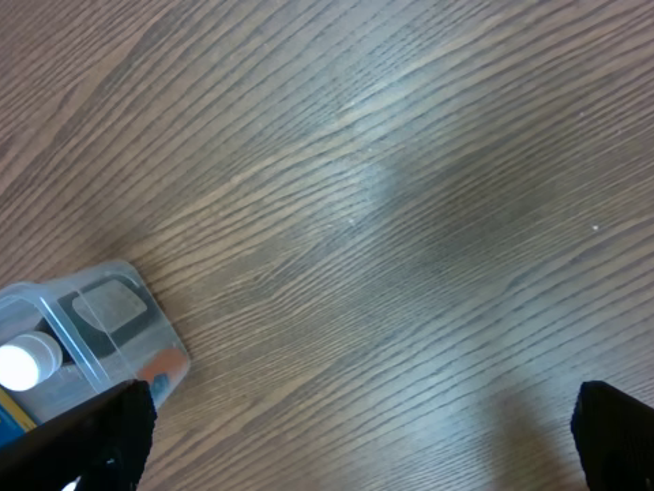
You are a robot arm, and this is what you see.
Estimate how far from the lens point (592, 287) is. From the lens, point (592, 287) is about 30.2 cm away.
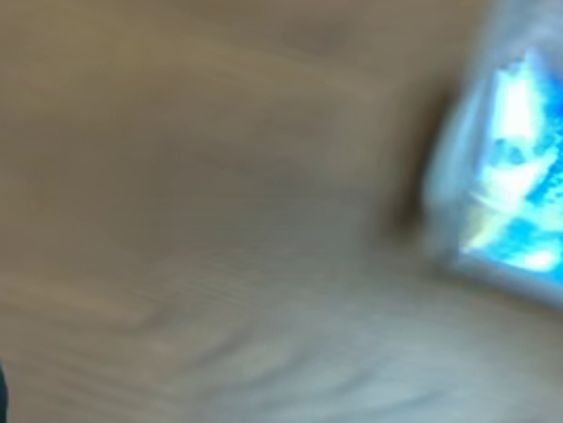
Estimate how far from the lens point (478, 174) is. From the lens, point (478, 174) is about 33.0 cm away.
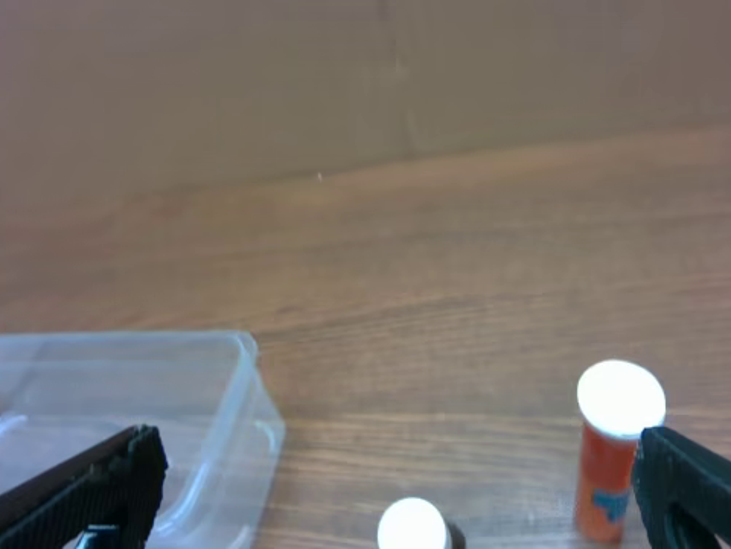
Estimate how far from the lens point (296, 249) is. From the lens, point (296, 249) is about 56.5 cm away.
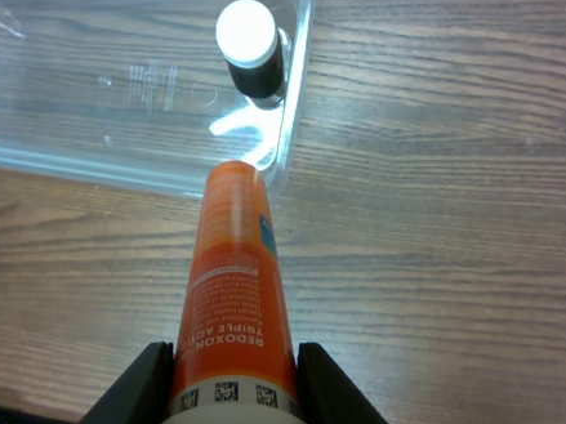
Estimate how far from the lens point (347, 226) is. From the lens, point (347, 226) is about 33.2 cm away.
